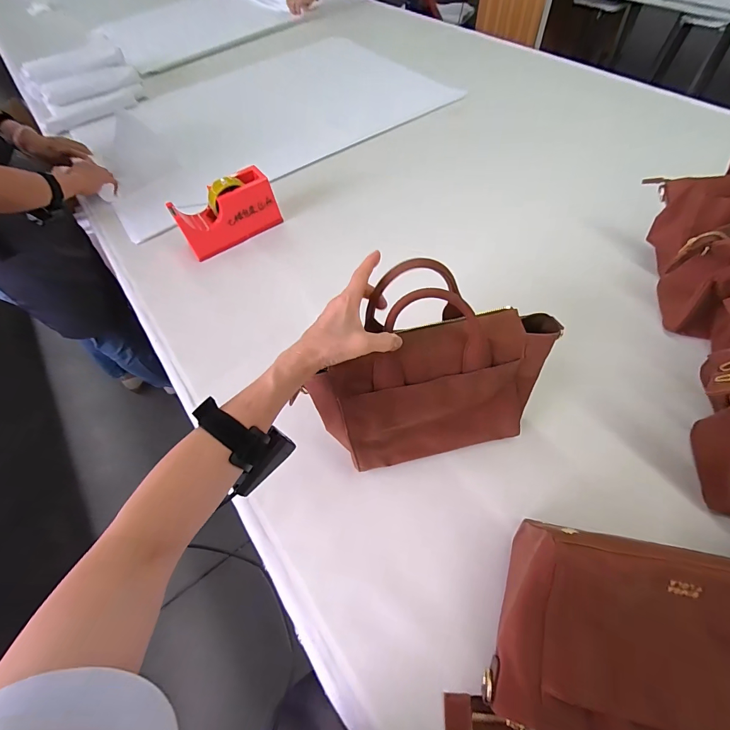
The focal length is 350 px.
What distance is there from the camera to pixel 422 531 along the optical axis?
1.545 ft

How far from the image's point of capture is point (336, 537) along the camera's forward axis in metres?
0.462

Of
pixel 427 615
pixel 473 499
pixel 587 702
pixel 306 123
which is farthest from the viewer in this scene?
pixel 306 123

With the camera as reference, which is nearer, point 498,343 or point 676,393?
point 498,343

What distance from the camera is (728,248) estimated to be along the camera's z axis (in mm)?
510

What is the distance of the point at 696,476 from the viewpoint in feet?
1.545

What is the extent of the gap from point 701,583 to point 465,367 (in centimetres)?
29.3

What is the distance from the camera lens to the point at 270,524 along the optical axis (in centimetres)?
46.7

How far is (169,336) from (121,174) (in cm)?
65.1

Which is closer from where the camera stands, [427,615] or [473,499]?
[427,615]

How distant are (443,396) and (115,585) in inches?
13.71

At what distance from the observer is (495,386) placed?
1.481ft

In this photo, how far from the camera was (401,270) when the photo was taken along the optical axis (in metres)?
0.394

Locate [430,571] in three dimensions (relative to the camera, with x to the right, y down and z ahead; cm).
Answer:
(8.3, 26.3, 44.9)

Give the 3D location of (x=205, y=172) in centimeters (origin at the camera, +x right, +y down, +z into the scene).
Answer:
(-55.3, -66.6, 121.9)

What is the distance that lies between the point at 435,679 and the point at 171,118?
1.523m

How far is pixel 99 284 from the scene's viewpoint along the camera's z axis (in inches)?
43.96

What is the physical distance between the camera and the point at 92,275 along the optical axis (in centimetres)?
108.7

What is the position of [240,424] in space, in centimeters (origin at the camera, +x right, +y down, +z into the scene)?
(-10.9, 5.2, 30.8)

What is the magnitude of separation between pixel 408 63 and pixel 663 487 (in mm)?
1718

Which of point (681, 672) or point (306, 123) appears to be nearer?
point (681, 672)

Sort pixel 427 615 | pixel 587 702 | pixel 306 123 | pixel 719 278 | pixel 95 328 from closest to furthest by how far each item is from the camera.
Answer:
pixel 587 702 < pixel 427 615 < pixel 719 278 < pixel 95 328 < pixel 306 123

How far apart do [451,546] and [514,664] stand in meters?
0.132
